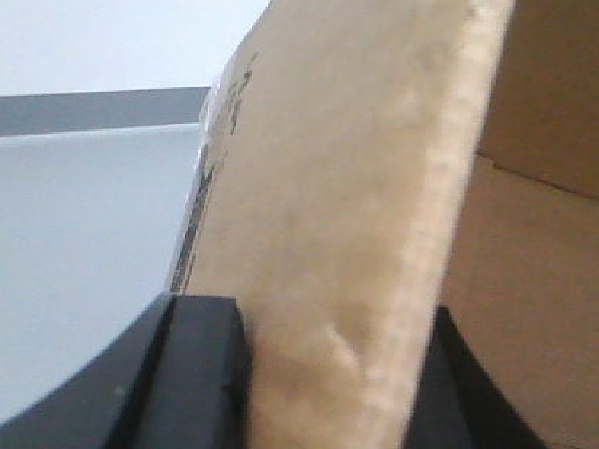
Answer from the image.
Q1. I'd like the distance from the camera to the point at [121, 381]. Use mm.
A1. It's roughly 84 mm from the lens.

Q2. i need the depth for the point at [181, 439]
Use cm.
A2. Approximately 8.0 cm.

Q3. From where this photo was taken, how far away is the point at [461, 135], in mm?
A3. The camera is 75 mm from the point at [461, 135].

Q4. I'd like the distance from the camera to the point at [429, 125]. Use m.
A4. It's 0.077 m away.

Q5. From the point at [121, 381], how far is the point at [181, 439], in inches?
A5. They're about 0.4 in apart.

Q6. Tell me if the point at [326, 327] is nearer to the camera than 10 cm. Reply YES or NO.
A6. YES

